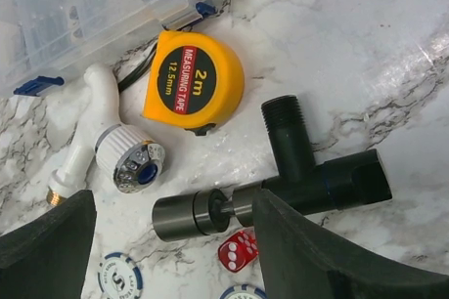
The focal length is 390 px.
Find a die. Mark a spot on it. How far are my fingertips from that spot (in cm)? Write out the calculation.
Where the fingertips would meet: pixel (173, 198), depth ~ 14.9 cm
Die: pixel (239, 250), depth ~ 21.8 cm
Ahead = object depth - fingertip depth = 21.8 - 14.9 = 6.9 cm
Right of the fingertips ~ 3.4 cm
Down from the fingertips ~ 3.9 cm
Total distance = sqrt(ahead**2 + right**2 + down**2) = sqrt(6.9**2 + 3.4**2 + 3.9**2) = 8.6 cm
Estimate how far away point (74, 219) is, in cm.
12.2
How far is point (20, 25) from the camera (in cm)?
26.7
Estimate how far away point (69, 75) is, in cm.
27.0
